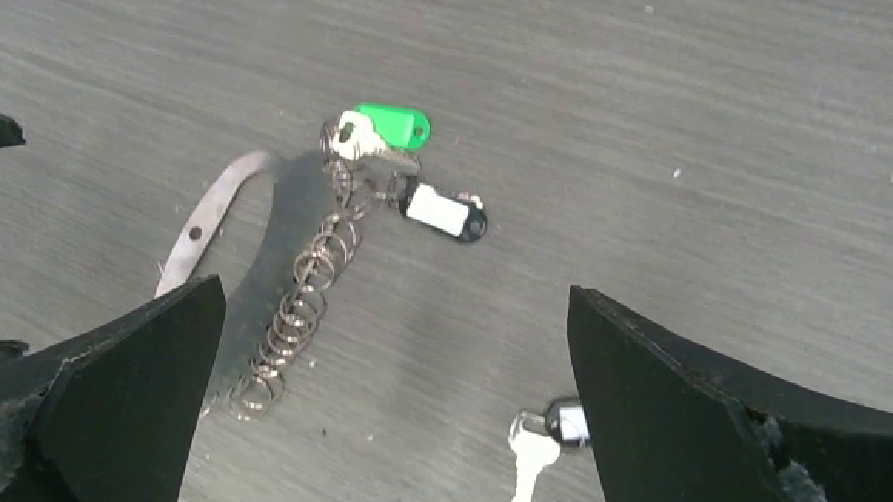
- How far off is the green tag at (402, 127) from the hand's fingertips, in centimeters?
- about 19.7cm
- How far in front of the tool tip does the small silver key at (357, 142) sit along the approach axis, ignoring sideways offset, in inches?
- about 6.7in
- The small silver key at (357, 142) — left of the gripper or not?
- yes
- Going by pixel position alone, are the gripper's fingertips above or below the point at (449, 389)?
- above
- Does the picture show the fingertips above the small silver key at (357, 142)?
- no
